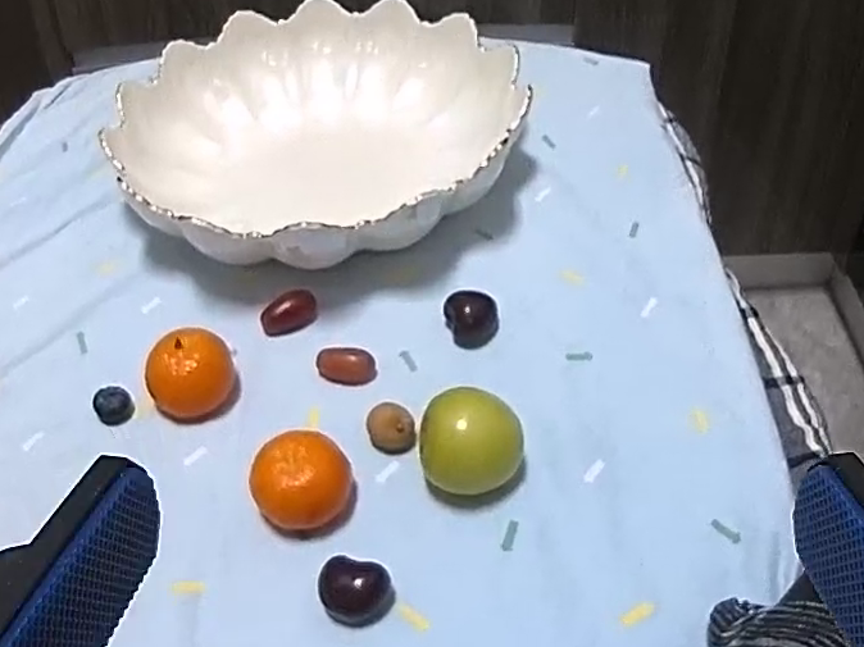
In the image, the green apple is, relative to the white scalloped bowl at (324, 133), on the right.
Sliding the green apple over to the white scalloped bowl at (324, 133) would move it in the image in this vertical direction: up.
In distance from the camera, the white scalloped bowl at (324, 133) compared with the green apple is farther.
